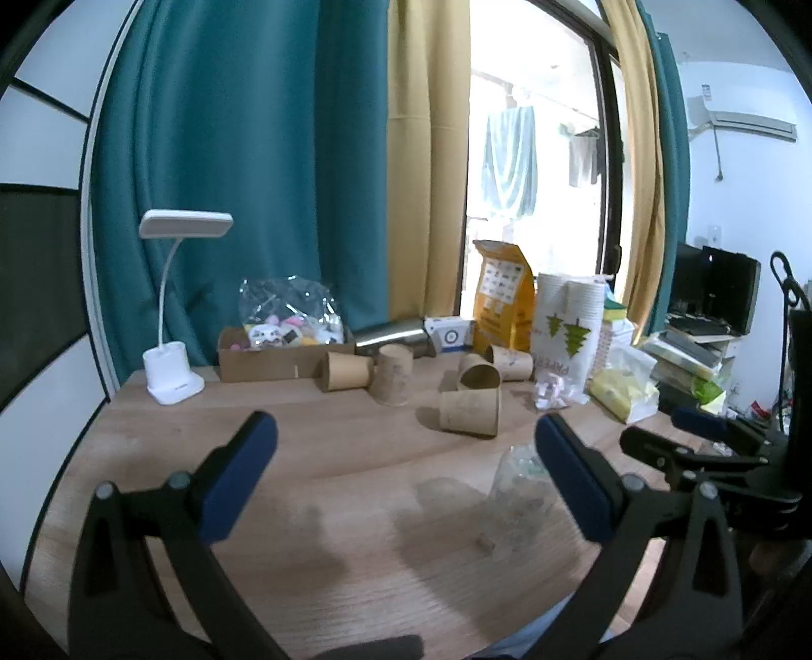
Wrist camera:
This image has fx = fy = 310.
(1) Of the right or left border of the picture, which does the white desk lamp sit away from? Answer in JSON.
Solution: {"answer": "right"}
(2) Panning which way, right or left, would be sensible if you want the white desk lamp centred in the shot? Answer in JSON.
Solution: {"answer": "left"}
